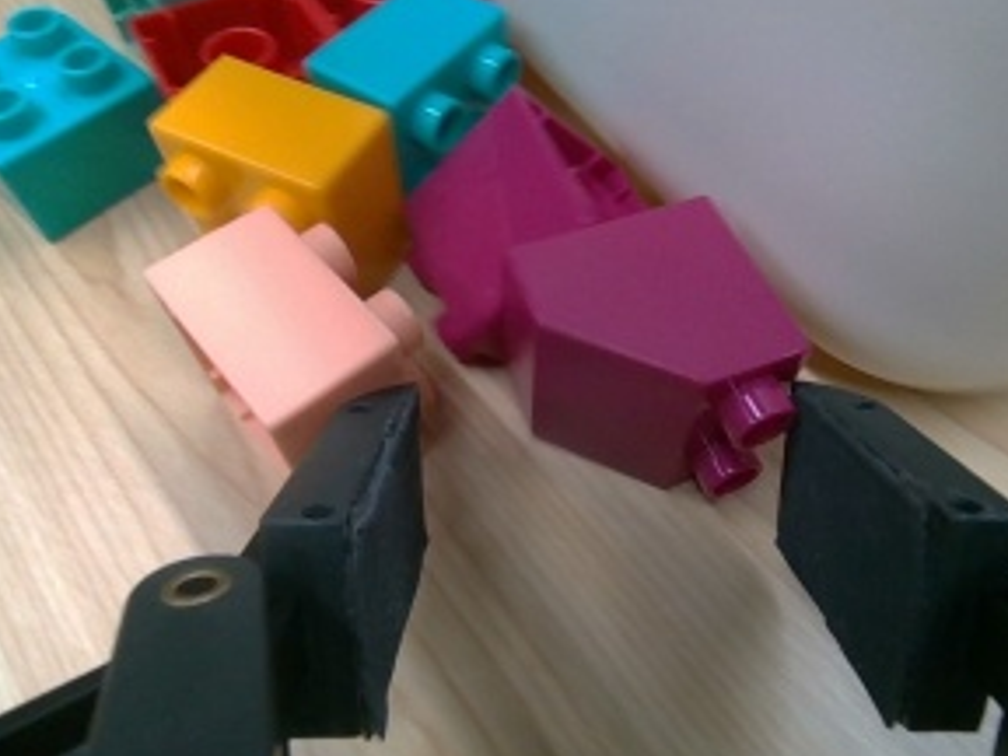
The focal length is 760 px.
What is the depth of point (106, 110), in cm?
13.7
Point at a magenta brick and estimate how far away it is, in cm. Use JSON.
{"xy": [656, 337], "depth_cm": 8.7}
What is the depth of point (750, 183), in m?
0.116
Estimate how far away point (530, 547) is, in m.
0.114
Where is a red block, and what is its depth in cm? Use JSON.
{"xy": [264, 22], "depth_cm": 14.4}
